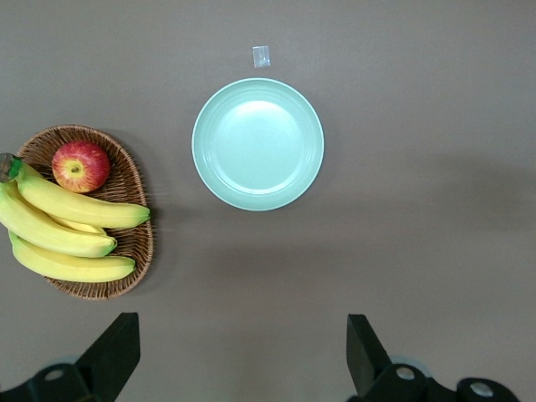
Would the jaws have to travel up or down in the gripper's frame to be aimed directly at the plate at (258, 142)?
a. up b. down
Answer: a. up
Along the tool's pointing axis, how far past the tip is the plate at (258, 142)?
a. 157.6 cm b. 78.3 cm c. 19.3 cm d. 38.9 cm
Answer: d. 38.9 cm
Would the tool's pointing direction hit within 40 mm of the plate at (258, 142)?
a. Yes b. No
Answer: b. No
